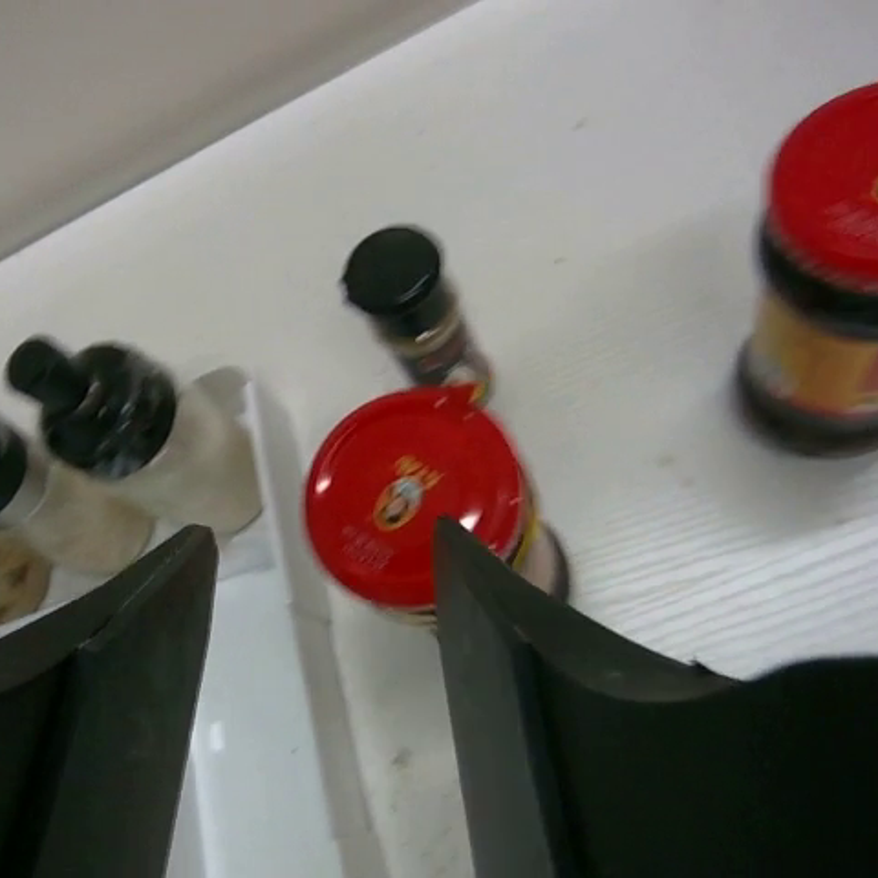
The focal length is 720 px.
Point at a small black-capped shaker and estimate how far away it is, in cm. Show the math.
Position in the image: (392, 278)
Edges: (381, 337), (457, 305)
Size in the image = √((457 - 381)² + (337 - 305)²) = 82 px
Actual size ≈ 3.3 cm
Depth = focal length · actual size / size in the image = 720 · 3.3 / 82 = 29.0 cm
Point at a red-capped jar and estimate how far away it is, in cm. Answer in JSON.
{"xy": [831, 374], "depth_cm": 23.0}
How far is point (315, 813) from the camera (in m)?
0.307
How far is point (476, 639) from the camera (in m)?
0.095
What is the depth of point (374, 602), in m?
0.199
